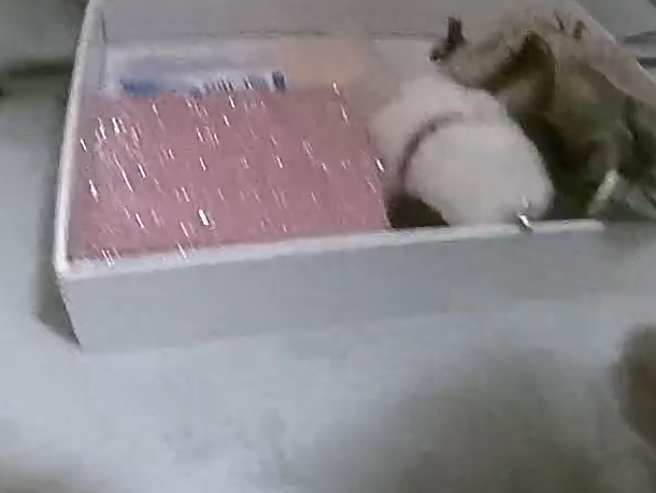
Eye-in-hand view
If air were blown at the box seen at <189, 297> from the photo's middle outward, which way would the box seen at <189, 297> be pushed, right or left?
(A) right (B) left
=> (B) left
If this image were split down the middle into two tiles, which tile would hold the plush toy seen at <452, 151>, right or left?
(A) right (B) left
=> (A) right
